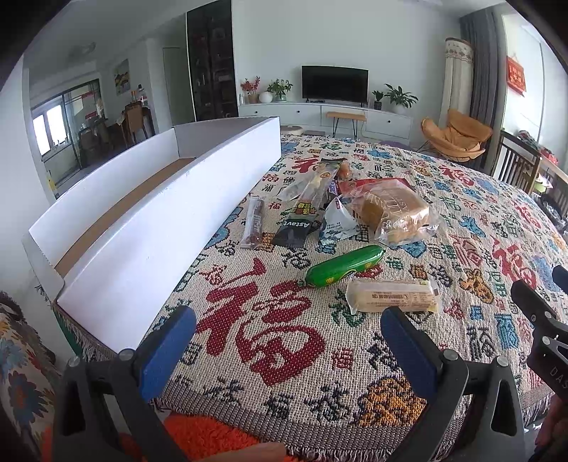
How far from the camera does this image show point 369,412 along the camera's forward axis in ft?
0.399

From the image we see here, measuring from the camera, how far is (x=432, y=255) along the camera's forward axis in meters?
0.241

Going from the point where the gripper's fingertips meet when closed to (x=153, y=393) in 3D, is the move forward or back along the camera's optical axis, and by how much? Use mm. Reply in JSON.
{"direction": "back", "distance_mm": 76}

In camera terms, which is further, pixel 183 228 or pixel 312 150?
pixel 312 150

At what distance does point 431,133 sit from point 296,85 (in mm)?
1856

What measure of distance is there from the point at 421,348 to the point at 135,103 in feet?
14.771

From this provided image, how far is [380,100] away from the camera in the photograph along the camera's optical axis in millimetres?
2182

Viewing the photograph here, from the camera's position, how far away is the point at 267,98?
2.513 meters

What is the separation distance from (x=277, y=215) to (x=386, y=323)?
0.782 ft

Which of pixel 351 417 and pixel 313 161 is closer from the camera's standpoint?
pixel 351 417

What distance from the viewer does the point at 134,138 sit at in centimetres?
280.4

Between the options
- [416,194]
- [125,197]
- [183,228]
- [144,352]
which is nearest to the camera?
[144,352]

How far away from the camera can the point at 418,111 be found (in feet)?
6.862

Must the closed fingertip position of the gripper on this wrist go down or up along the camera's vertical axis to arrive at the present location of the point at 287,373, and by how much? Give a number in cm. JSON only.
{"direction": "down", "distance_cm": 6.7}

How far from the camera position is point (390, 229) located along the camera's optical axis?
22.6 cm

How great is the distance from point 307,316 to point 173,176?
0.190 meters

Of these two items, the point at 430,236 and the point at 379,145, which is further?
the point at 379,145

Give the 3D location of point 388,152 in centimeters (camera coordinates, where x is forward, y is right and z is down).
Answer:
(53.7, 28.7, -26.2)

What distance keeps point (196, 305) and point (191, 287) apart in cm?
2.5

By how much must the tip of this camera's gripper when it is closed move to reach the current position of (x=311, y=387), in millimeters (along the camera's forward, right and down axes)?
(12, 19, 75)

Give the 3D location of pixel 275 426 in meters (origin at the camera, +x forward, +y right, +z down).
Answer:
(0.118, -0.008, 0.132)

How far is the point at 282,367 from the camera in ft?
0.514

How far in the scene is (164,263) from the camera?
19.3 cm

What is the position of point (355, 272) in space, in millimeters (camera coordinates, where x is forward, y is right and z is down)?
(217, 70, 29)

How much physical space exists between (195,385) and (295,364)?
86 millimetres

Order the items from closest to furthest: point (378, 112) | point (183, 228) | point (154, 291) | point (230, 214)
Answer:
point (154, 291)
point (183, 228)
point (230, 214)
point (378, 112)

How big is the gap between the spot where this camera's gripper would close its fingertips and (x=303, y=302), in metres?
0.078
